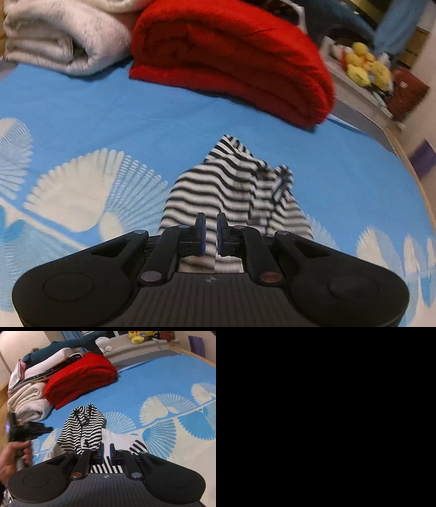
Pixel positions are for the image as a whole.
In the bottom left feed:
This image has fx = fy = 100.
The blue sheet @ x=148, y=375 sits 23.3 inches from the camera.
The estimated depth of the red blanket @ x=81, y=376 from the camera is 24.3 inches.
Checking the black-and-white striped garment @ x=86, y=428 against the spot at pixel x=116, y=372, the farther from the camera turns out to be the spot at pixel x=116, y=372.
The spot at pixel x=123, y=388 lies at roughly 23.7 inches from the camera.
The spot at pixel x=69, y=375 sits 23.2 inches from the camera.
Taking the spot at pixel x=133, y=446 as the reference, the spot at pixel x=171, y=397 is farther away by 2.8 inches.
